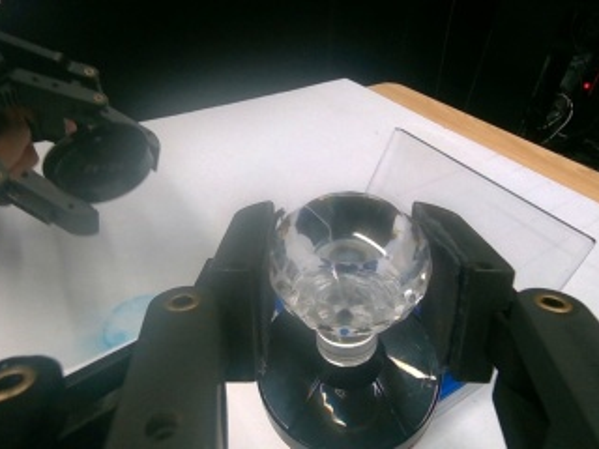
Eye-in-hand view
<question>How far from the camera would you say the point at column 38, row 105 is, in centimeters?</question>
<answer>23.6</answer>
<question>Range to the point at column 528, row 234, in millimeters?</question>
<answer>211</answer>
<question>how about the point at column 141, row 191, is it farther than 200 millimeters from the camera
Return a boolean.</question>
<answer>true</answer>
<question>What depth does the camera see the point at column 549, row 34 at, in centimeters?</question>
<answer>128.0</answer>
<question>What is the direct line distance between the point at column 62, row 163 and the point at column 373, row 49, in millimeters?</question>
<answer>1436</answer>
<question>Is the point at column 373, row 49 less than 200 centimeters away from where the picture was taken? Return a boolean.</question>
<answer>true</answer>
